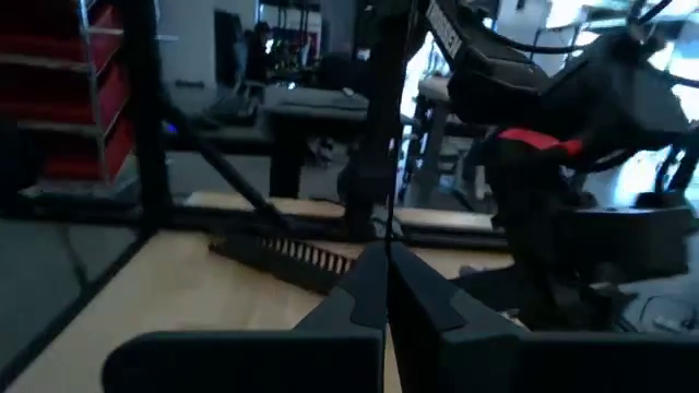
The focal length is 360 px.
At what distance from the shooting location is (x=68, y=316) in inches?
17.42

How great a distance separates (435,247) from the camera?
0.709m

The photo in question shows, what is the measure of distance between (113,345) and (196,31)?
398.1 cm

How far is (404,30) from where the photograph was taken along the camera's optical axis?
1.559 ft

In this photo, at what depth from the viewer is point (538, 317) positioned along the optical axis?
25.5 cm

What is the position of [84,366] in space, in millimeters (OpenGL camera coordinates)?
(-287, -180, -379)

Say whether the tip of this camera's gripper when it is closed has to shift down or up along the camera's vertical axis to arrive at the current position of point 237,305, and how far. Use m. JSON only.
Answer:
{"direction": "down", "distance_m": 0.131}

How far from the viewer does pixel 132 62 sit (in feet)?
1.717

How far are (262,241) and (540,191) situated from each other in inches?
17.33

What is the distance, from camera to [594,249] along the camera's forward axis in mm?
236

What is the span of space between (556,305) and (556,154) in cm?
10.6

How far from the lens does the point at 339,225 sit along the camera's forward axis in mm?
715

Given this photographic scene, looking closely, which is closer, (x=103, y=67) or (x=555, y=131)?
(x=555, y=131)

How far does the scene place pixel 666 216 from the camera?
0.724 ft

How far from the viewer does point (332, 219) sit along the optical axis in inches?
29.81

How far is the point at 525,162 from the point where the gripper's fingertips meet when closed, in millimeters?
205

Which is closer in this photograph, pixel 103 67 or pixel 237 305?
pixel 237 305

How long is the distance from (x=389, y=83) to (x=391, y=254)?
471 millimetres

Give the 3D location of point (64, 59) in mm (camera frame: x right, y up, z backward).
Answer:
(-1741, 845, -2141)

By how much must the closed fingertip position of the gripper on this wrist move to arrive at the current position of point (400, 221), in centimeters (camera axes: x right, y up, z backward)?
(9.5, -3.1, -67.3)

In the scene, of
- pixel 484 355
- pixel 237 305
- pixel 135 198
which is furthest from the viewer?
pixel 135 198

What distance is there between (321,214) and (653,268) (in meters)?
0.627

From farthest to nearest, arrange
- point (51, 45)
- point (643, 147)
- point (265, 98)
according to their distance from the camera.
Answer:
1. point (51, 45)
2. point (265, 98)
3. point (643, 147)

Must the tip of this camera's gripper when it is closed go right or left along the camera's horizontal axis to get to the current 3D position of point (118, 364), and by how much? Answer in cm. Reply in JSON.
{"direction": "left", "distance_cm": 3.5}

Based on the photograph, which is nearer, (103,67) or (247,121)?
(247,121)

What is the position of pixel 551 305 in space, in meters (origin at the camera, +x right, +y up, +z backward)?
(0.141, -0.076, -0.251)

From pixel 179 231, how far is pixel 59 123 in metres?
2.258
